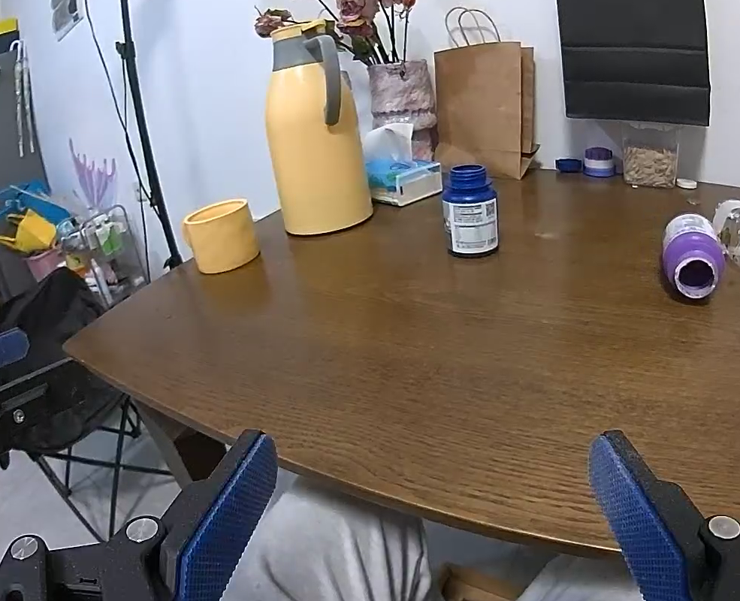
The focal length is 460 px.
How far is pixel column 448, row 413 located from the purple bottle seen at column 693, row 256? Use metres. 0.255 m
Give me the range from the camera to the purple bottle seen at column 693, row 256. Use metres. 0.329 m
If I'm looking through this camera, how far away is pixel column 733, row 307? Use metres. 0.338 m
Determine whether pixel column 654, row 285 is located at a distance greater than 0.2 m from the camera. Yes
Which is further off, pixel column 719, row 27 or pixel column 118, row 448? Pixel column 118, row 448
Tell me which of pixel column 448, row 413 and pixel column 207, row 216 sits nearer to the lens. Pixel column 448, row 413
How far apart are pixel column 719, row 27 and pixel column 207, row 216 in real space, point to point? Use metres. 0.935 m
